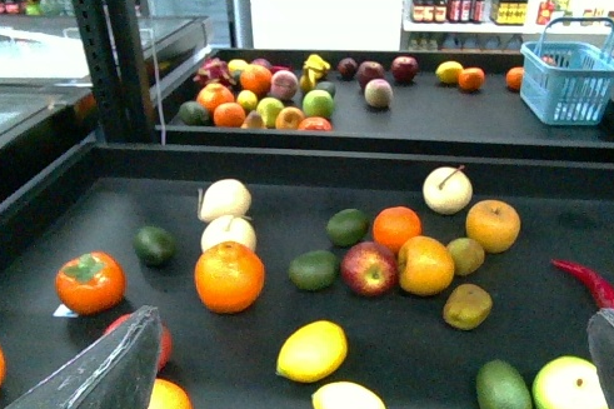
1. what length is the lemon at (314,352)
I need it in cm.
9.1 cm.
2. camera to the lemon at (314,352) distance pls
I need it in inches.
23.2 in.
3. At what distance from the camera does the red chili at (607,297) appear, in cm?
69.2 cm.
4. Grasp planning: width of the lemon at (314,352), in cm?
6.2 cm.
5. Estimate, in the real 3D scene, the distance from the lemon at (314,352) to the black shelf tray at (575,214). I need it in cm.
60.8 cm.
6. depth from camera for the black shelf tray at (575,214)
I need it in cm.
92.8 cm.
